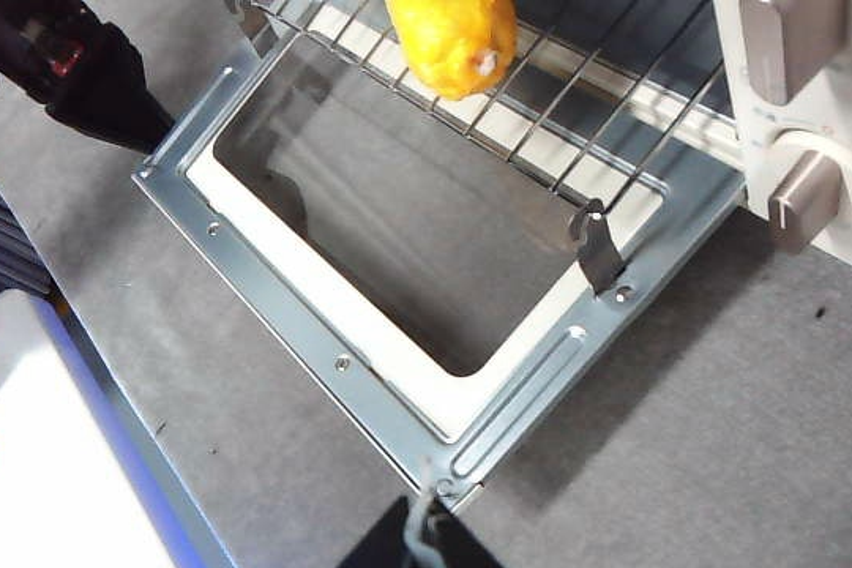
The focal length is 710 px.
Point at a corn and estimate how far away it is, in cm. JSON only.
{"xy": [453, 40], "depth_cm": 24.3}
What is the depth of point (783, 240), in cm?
21.2
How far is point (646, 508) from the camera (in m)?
0.276
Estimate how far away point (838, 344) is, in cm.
26.2
